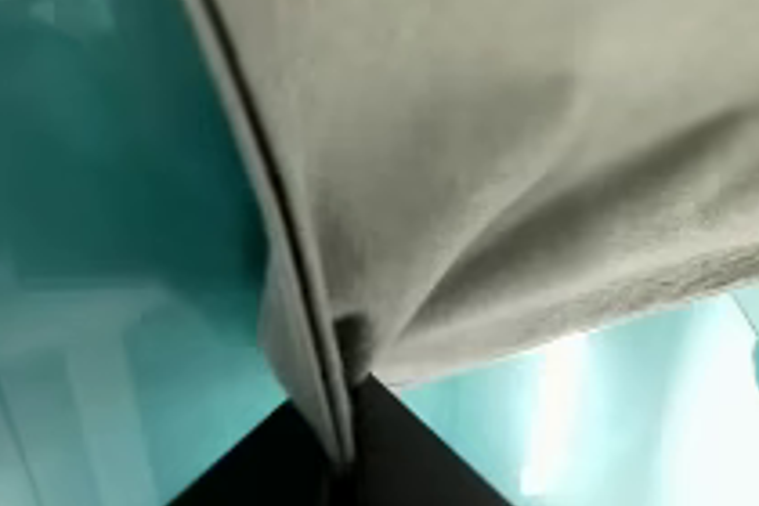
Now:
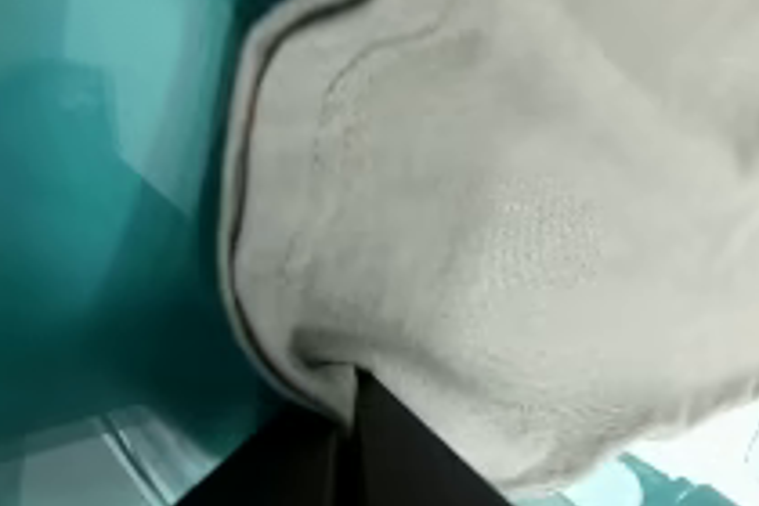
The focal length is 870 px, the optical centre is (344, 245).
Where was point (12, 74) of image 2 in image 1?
out of view
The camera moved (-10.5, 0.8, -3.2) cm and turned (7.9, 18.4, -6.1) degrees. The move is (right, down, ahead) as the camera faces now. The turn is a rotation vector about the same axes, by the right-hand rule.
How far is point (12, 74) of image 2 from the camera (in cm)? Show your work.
Match in image 1: out of view, so can't triangulate
Estimated depth ≈ 10.9 cm
